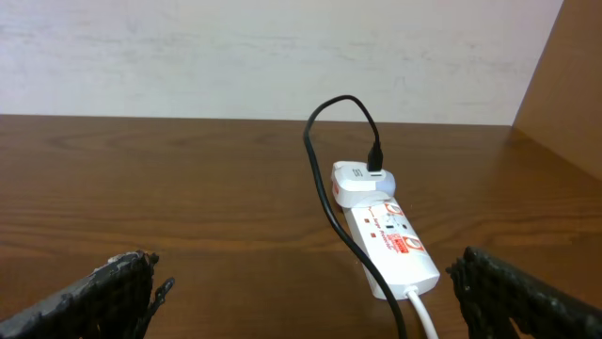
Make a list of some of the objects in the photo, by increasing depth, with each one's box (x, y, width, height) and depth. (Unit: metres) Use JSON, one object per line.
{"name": "white power strip", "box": [343, 198, 97, 101], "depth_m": 0.315}
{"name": "white USB charger", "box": [331, 161, 109, 177], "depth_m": 0.325}
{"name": "black USB cable", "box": [303, 95, 104, 244], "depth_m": 0.347}

